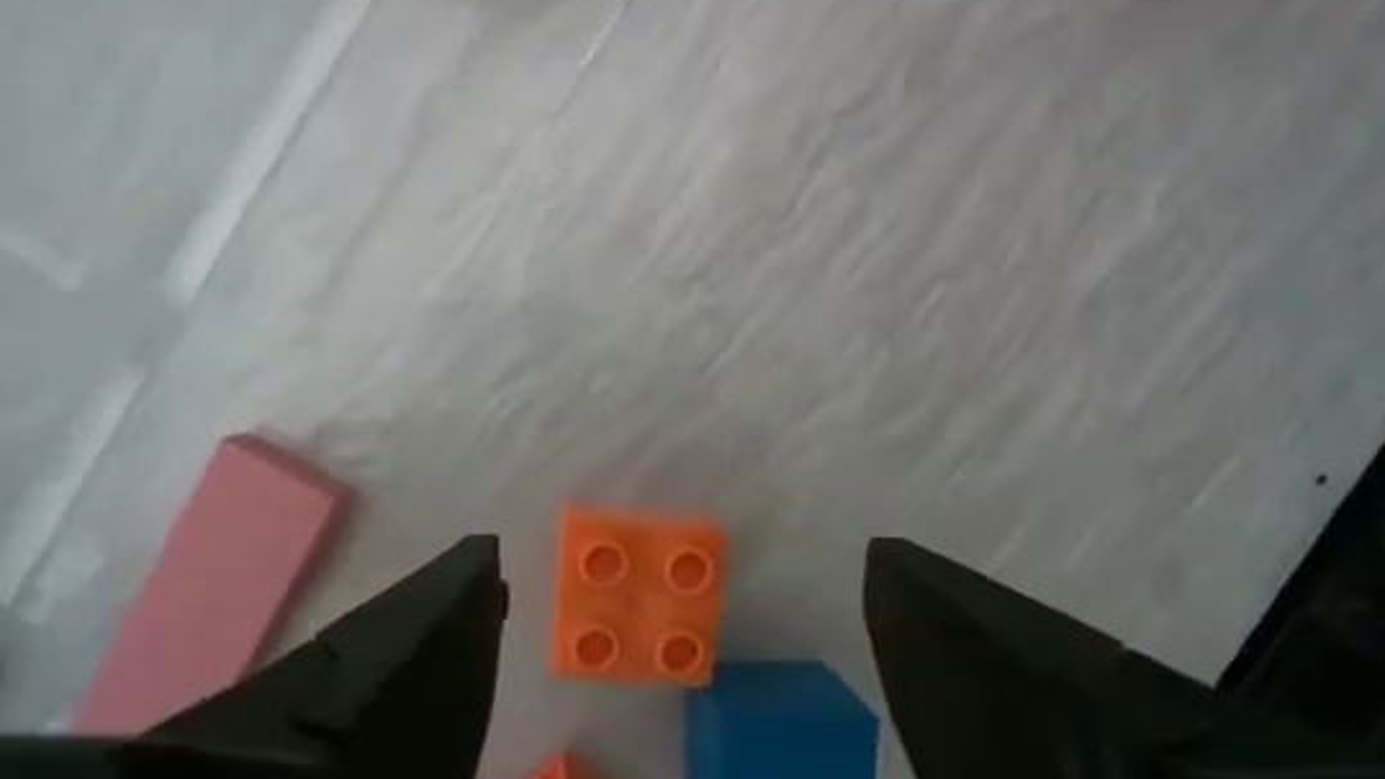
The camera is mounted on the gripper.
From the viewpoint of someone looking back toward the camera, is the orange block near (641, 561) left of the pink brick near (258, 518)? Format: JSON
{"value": "yes"}
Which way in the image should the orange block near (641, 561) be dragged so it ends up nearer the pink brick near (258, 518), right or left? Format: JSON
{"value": "left"}
